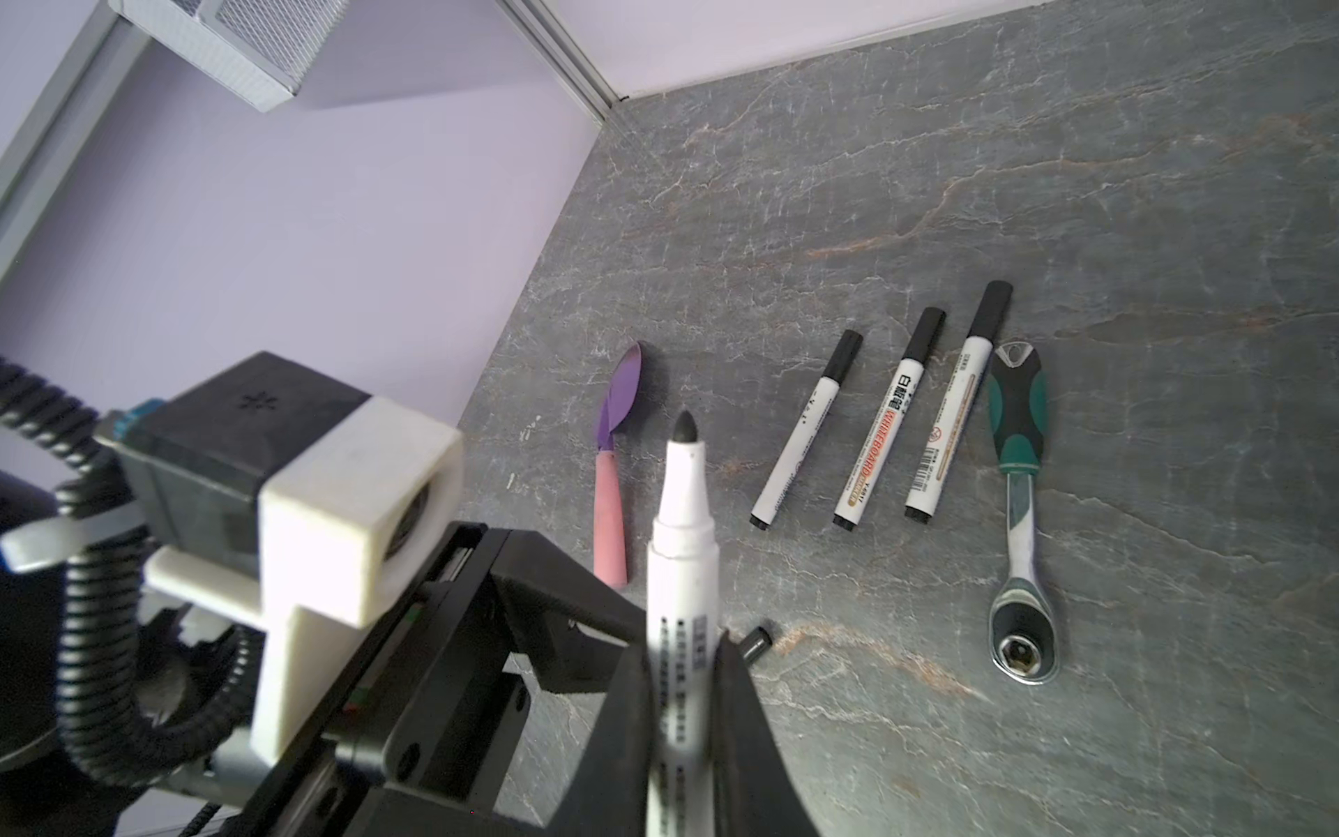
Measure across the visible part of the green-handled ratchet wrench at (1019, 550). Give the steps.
Real span ~ 15.4 cm
Edges: (1009, 343), (1026, 683)
Apparent span = sqrt((1026 - 1009)**2 + (683 - 343)**2) = 340 px
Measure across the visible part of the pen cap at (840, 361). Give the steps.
Real span ~ 3.4 cm
Edges: (831, 379), (856, 332)
Apparent span = sqrt((856 - 831)**2 + (379 - 332)**2) = 53 px
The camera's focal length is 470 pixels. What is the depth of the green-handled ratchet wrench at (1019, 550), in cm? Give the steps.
Depth = focal length * real span / apparent span = 470 * 15.4 / 340 = 21.3 cm
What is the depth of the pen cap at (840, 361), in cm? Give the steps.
Depth = focal length * real span / apparent span = 470 * 3.4 / 53 = 30.2 cm
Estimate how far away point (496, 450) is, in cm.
53.4
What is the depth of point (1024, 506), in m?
0.227
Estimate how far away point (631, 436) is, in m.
0.414
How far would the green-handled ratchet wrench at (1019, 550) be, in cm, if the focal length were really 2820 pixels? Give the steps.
Depth = focal length * real span / apparent span = 2820 * 15.4 / 340 = 127.7 cm
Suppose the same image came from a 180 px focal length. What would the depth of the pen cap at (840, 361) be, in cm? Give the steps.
Depth = focal length * real span / apparent span = 180 * 3.4 / 53 = 11.5 cm
